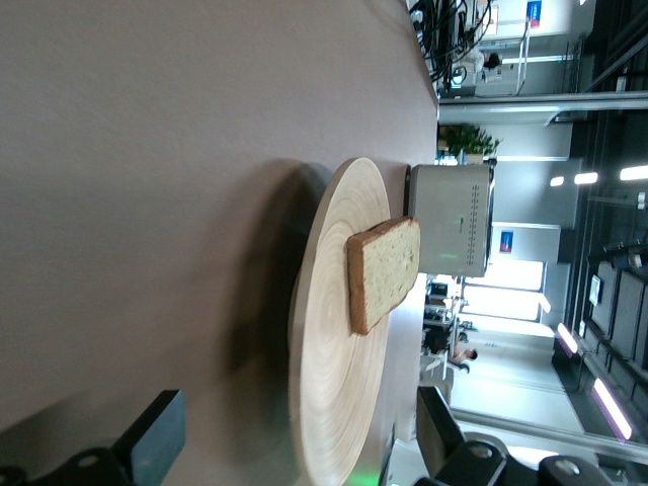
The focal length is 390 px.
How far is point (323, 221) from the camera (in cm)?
26.3
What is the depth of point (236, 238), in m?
0.241
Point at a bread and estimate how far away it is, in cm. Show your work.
Pixel: (385, 271)
Endpoints: (382, 221), (385, 315)
Size in pixels = √((385 − 382)² + (315 − 221)²) = 94 px
True size ≈ 10.8 cm
Distance = focal length × true size / size in pixels = 390 × 10.8 / 94 = 44.8 cm
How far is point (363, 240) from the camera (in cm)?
39.2
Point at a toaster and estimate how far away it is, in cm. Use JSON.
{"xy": [453, 219], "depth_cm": 83.0}
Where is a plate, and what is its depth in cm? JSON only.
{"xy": [339, 335], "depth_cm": 40.0}
